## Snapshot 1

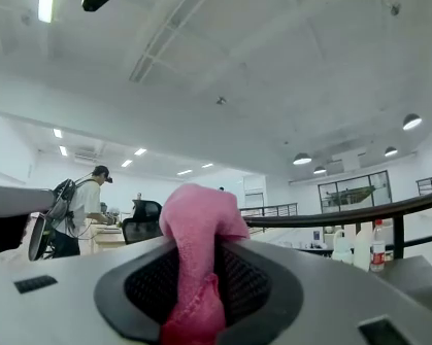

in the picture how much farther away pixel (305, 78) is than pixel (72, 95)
roughly 100 centimeters
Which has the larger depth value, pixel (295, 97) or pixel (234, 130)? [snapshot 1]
pixel (234, 130)
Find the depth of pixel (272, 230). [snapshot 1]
roughly 536 centimeters
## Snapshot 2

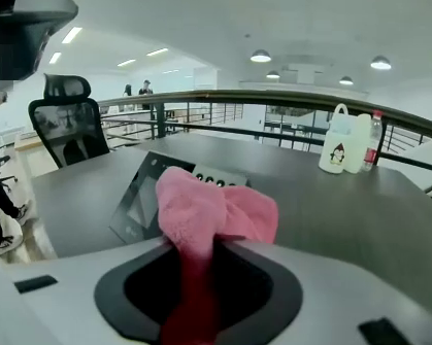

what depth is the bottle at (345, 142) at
roughly 41 centimeters
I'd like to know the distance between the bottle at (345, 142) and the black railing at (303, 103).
roughly 36 centimeters
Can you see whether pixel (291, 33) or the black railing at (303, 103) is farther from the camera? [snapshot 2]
pixel (291, 33)
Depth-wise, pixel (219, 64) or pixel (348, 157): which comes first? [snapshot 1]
pixel (219, 64)
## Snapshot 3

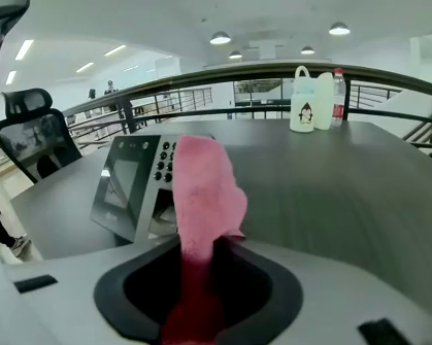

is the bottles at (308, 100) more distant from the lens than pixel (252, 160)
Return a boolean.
true
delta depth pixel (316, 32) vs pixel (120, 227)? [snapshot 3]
roughly 350 centimeters
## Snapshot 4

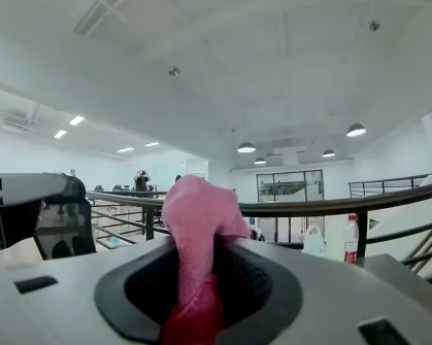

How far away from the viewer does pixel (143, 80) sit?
roughly 258 centimeters
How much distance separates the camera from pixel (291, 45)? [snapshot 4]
roughly 218 centimeters
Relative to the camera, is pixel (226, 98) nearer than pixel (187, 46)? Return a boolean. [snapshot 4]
false
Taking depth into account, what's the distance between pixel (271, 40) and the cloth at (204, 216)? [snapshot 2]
roughly 587 centimeters
